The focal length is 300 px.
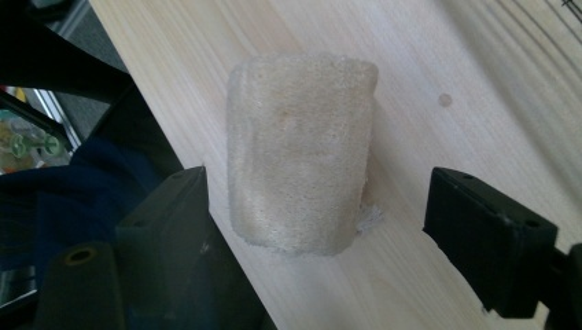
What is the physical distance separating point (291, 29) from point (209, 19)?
5.6 cm

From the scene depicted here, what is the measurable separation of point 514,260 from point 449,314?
110mm

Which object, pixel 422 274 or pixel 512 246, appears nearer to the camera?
pixel 512 246

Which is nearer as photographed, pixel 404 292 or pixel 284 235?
pixel 284 235

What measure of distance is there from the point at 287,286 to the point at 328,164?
4.07 inches

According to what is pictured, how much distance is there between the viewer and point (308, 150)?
11.2 centimetres

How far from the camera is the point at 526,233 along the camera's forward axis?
0.203 ft

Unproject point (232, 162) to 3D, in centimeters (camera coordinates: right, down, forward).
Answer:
(-2.4, -0.1, 12.5)

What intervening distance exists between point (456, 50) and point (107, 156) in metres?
0.32

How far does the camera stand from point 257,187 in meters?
0.12

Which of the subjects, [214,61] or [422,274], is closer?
[422,274]

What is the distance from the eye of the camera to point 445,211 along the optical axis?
89 millimetres

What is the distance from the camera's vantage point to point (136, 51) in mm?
205

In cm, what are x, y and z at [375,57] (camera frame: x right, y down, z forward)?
(4.4, -5.5, 15.3)

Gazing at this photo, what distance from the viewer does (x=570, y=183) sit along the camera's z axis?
0.13 m

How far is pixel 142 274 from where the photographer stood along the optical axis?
0.06 metres

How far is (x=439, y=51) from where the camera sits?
0.14 metres
